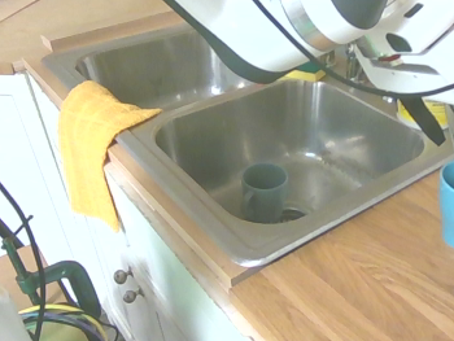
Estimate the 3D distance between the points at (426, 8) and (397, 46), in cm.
4.4
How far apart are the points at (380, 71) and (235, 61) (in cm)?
21.4
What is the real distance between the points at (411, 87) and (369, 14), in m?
0.178
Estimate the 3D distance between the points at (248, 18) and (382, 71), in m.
0.221
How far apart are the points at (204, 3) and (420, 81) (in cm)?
25.0
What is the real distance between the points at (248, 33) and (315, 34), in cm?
6.5
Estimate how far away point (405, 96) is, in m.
0.644
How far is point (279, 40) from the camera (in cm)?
46.0
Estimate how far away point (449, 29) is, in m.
0.499
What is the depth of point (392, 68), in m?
0.596
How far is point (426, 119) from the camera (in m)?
0.662
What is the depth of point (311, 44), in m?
0.458
